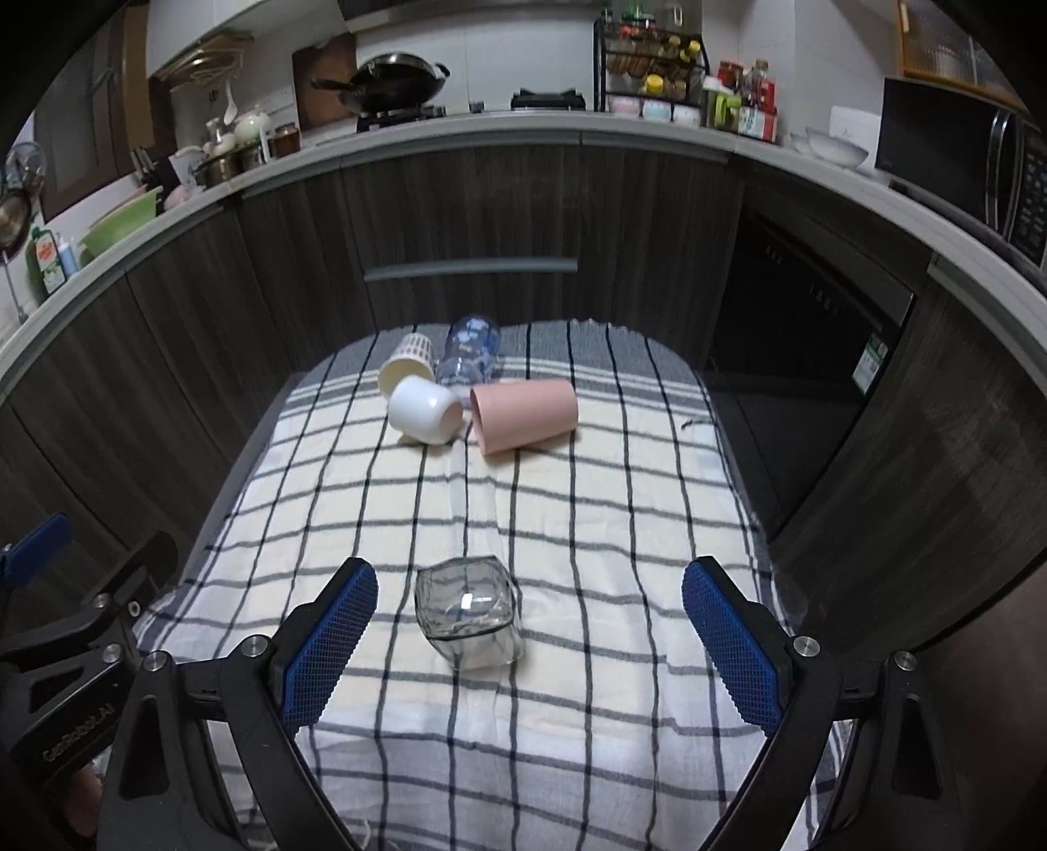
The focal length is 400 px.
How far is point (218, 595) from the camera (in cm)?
29.9
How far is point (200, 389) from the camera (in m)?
0.807
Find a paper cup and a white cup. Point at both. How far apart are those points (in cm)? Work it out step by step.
Paper cup: at (514, 415), depth ≈ 40.9 cm
White cup: at (423, 409), depth ≈ 42.0 cm
Gap in the image plane ≈ 9.9 cm
Depth gap = 42.0 − 40.9 = 1.1 cm
Distance = √(gap in the image plane² + depth gap²) = √(9.9² + 1.1²) = 10.0 cm
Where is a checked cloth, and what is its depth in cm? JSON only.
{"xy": [608, 740], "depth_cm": 24.1}
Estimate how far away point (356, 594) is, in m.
0.097
